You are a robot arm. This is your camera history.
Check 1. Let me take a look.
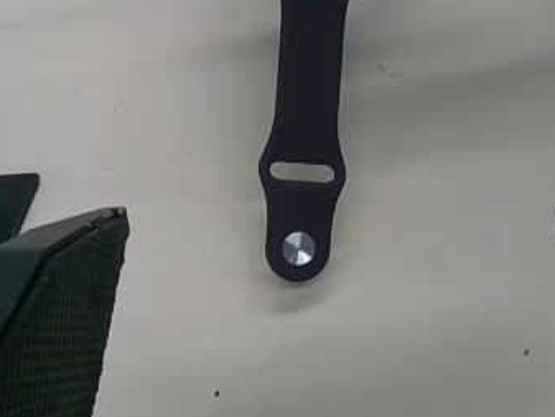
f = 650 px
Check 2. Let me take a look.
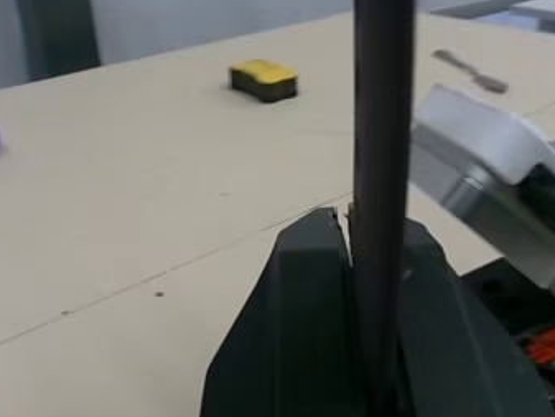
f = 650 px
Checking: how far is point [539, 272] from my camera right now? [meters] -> 0.157
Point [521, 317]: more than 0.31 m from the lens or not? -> nope
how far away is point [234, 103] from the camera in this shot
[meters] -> 0.541
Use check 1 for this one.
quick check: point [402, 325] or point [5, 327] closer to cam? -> point [5, 327]
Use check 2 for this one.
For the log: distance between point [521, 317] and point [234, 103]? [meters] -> 0.394
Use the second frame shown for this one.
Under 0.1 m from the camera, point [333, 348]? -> yep
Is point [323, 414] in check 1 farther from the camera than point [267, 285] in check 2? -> yep
